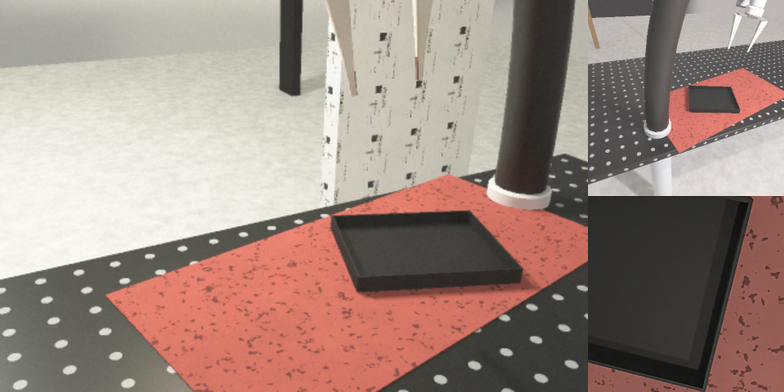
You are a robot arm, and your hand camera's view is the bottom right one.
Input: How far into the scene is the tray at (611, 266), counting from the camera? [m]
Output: 0.343 metres.
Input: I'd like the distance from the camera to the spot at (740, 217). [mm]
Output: 324 millimetres.
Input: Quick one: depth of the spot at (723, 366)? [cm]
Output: 36.3 centimetres.
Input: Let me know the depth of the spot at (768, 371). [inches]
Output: 14.2 inches.
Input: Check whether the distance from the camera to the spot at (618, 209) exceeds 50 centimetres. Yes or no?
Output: No.
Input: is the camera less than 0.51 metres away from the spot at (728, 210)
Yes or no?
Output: Yes.
